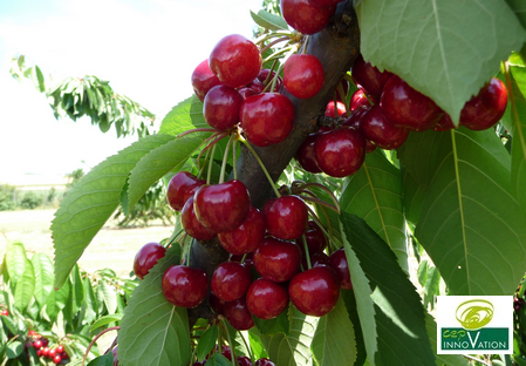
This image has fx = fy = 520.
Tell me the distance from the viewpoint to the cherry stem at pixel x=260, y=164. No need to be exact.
26 centimetres

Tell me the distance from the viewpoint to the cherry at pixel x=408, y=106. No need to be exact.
21 centimetres

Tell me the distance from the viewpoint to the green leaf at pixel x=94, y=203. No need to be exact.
28 centimetres

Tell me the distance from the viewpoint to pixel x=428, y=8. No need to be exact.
19 centimetres

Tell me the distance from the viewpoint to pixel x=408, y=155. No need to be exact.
26 centimetres

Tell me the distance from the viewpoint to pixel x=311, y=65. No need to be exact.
24 centimetres

